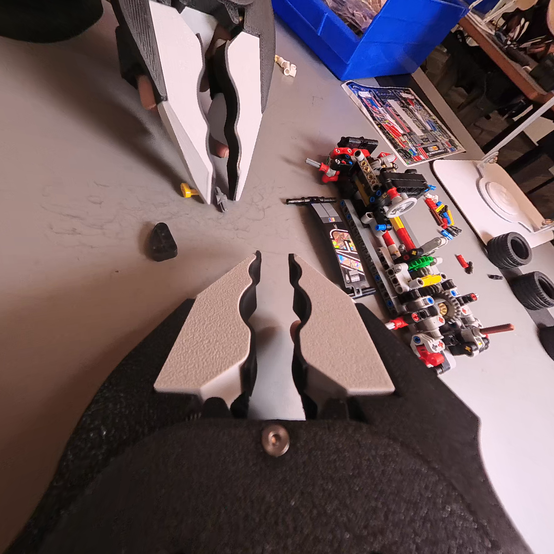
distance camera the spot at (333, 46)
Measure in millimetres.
322mm
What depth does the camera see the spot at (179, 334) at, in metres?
0.079m
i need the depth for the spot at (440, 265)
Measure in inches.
10.0in
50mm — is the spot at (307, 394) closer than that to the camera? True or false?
false
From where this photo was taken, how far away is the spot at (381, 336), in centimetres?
7.9cm
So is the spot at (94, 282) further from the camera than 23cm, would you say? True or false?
false
